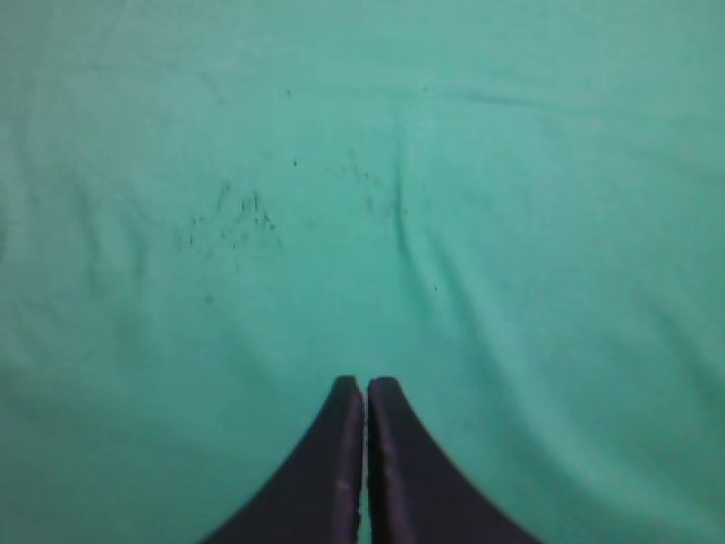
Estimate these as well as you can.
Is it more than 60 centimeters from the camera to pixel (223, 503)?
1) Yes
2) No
2)

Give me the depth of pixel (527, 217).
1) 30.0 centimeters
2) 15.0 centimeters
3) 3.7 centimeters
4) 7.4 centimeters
1)

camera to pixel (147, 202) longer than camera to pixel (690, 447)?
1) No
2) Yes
2)

